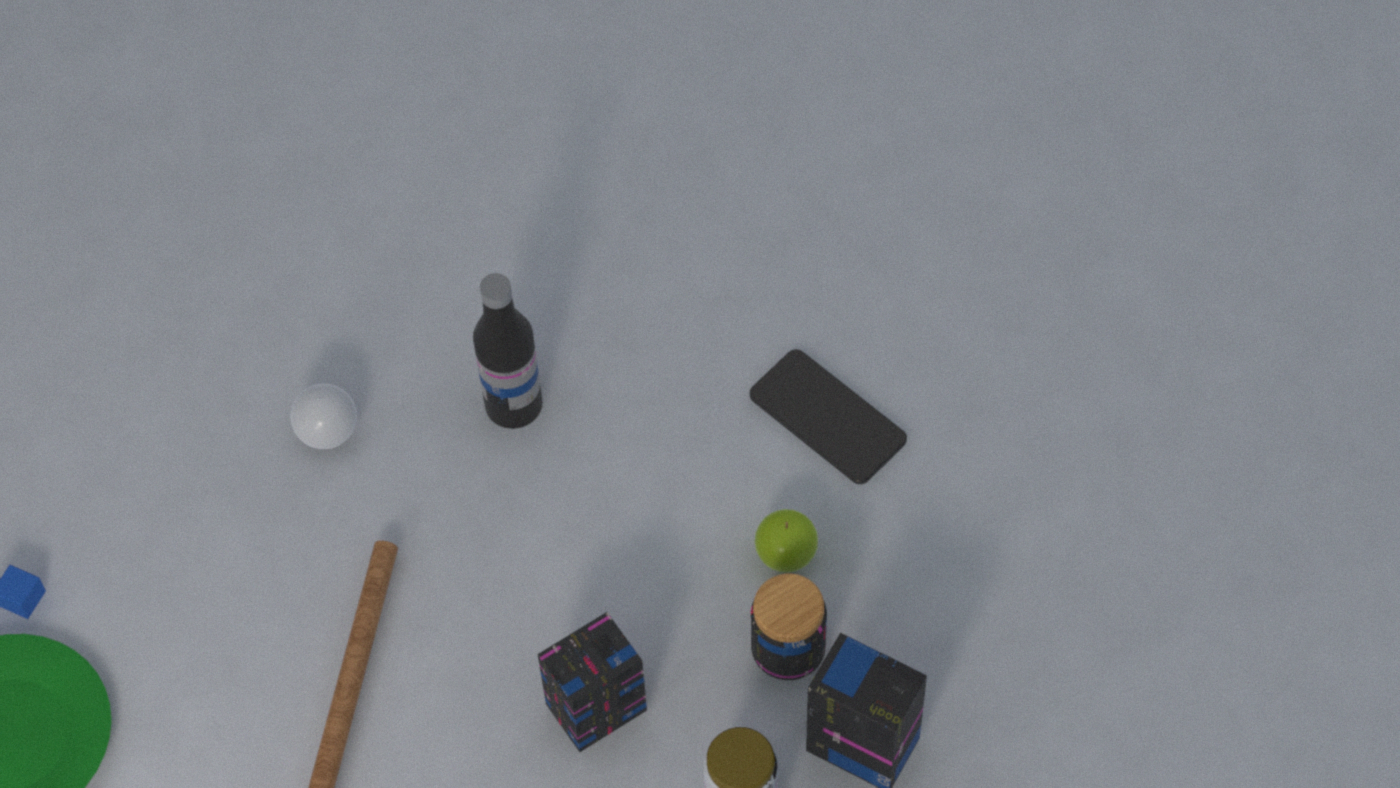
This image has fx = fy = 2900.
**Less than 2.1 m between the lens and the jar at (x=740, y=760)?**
Nope.

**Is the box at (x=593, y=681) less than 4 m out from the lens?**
Yep.

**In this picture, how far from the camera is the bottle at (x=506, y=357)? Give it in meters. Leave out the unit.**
2.85

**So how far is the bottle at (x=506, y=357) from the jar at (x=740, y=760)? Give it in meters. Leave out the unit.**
0.47

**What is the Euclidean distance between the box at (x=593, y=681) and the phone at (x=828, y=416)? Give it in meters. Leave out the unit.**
0.43

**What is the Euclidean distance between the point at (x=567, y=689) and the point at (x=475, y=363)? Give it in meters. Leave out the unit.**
0.45

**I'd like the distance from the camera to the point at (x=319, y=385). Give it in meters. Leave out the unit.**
2.94

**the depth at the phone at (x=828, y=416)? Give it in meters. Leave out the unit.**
2.96

